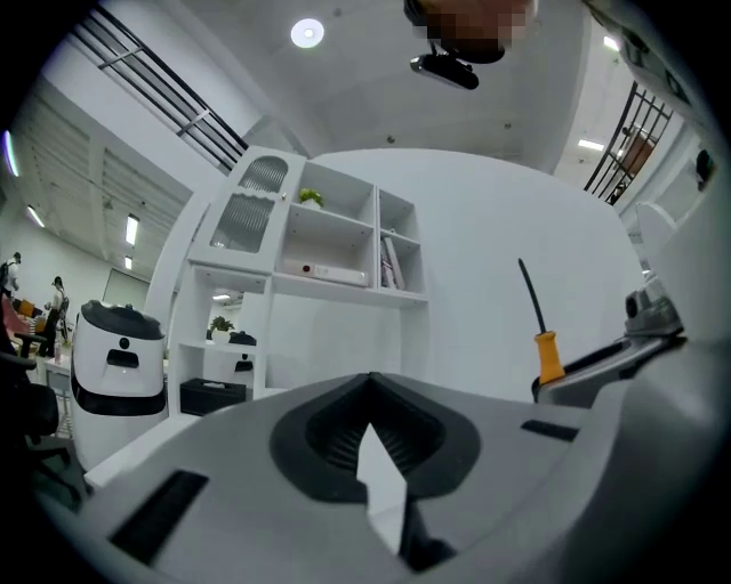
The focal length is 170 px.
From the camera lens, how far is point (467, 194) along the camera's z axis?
1097mm

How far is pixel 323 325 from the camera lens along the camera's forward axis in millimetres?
1243

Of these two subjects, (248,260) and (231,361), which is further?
(231,361)

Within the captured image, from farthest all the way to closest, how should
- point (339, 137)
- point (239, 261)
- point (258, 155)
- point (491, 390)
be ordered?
point (339, 137) → point (491, 390) → point (258, 155) → point (239, 261)

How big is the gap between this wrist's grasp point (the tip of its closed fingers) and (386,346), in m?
0.99

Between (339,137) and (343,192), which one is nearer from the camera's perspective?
(343,192)

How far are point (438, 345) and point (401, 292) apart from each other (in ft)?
1.29

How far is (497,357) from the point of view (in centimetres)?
75.3

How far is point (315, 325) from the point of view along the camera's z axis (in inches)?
49.68

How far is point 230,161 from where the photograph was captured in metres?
1.52

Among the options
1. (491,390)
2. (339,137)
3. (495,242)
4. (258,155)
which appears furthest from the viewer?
(339,137)

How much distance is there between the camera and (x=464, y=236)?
3.322 ft

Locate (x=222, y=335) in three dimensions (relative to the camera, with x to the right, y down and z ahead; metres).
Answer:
(-0.464, 0.142, 0.447)

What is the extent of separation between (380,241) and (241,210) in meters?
0.61

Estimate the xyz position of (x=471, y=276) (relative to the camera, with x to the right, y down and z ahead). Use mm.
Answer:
(620, -91, 927)

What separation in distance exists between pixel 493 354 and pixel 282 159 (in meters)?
1.45

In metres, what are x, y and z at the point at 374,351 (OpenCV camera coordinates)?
(0.047, 0.390, 1.072)

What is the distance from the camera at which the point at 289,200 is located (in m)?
0.61

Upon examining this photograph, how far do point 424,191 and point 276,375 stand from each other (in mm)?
1923

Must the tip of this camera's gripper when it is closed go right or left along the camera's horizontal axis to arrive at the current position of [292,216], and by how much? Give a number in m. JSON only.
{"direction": "left", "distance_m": 0.332}

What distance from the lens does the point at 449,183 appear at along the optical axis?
3.886ft

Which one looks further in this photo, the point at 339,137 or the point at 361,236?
the point at 339,137

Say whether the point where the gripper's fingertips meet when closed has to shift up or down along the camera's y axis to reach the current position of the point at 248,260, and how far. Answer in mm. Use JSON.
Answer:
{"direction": "up", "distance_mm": 156}

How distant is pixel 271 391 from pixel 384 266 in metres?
0.75

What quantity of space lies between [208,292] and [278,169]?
23.72 inches

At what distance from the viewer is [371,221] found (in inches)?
31.79

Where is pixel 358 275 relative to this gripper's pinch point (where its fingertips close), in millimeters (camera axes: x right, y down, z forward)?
(-42, -117, 549)
